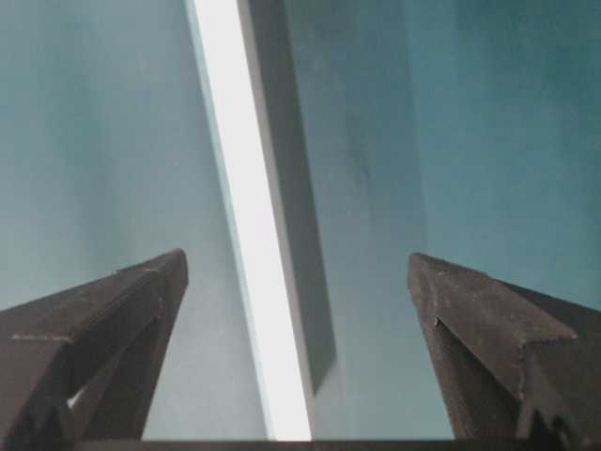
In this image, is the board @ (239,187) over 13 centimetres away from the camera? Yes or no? Yes.
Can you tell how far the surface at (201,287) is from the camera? 30.1 centimetres.
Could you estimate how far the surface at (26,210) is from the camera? 29.3 centimetres.
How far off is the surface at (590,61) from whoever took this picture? 26.4 centimetres.
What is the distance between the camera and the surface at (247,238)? 29.3 centimetres.
